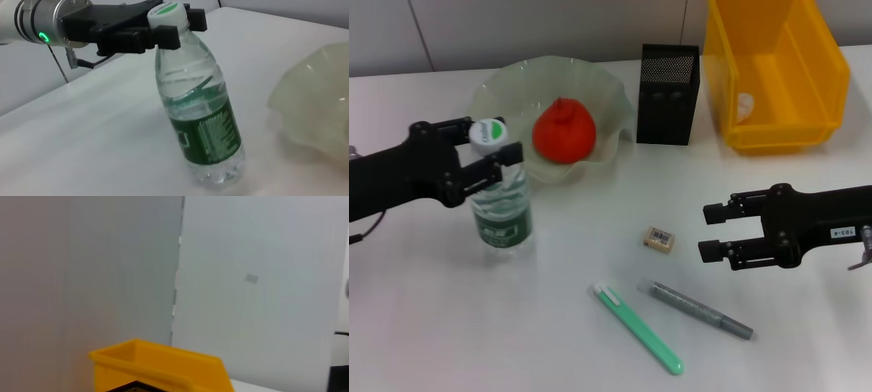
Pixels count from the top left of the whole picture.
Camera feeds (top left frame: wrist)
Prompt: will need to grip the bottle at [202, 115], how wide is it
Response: 2.4 inches

